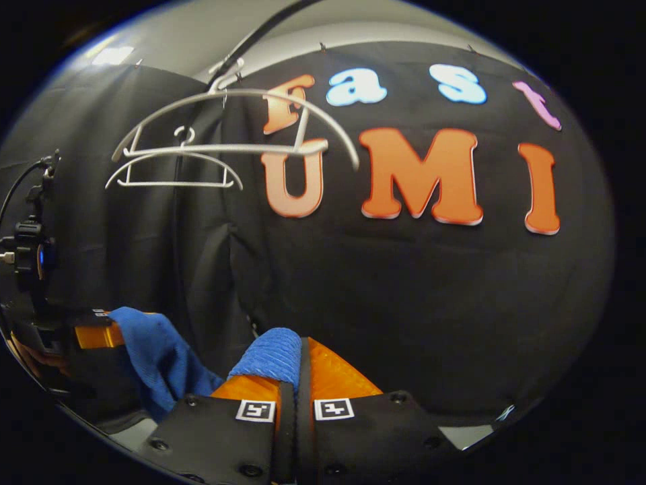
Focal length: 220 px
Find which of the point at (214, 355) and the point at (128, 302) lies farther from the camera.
The point at (214, 355).
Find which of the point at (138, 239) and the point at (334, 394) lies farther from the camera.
The point at (138, 239).
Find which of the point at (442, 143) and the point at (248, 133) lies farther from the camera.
The point at (248, 133).
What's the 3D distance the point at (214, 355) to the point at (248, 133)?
51.2in.
